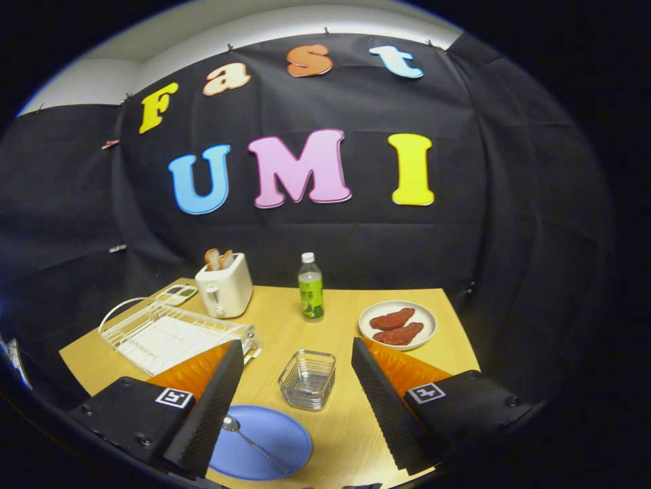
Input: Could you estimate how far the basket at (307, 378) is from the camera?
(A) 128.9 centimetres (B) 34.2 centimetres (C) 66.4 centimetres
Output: (B) 34.2 centimetres
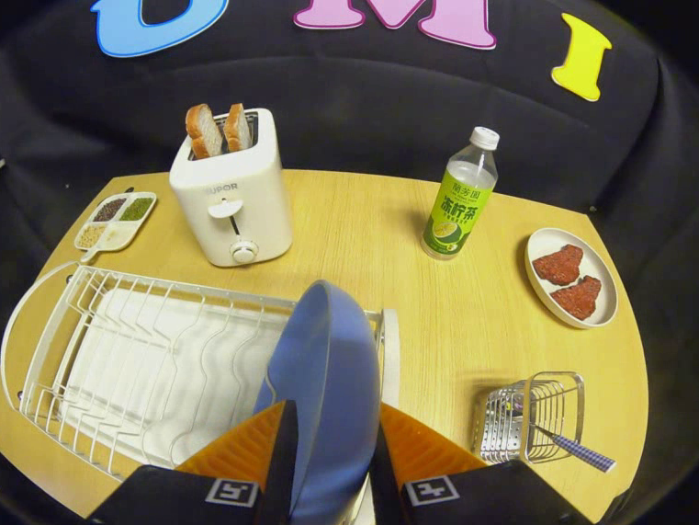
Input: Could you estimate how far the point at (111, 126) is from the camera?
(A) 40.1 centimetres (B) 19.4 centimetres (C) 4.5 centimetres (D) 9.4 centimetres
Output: (A) 40.1 centimetres
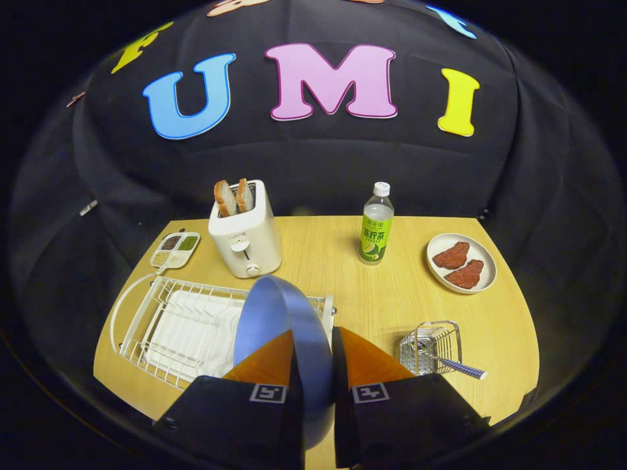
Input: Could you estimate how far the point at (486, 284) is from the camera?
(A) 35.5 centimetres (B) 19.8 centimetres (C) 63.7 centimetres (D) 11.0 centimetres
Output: (A) 35.5 centimetres
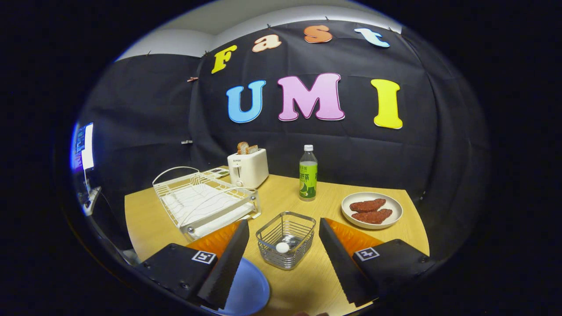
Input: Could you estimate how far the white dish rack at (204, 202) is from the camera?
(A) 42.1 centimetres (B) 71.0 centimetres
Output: (A) 42.1 centimetres
